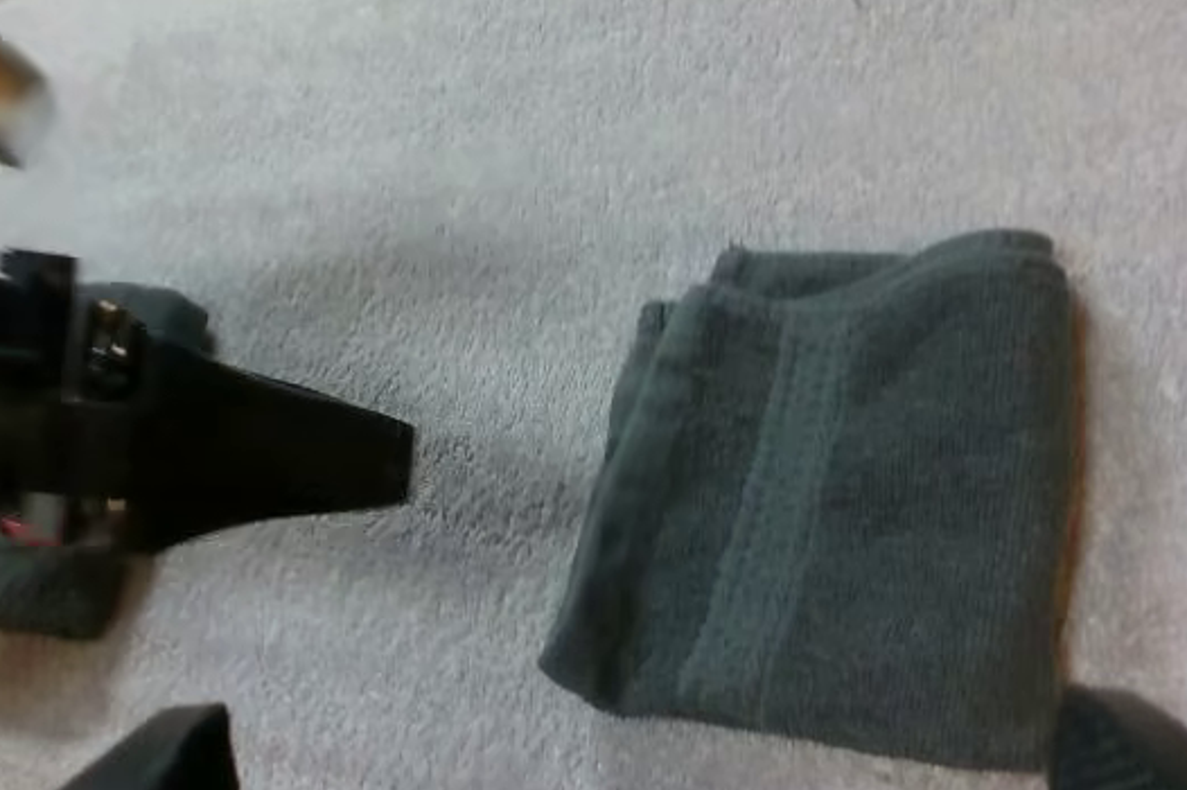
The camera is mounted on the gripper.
Vertical direction of the whole towel @ <822, 542> from the cloth @ <420, 113> in the frame: down
The cloth @ <420, 113> sits, compared with the whole towel @ <822, 542>, to the left in the photo.
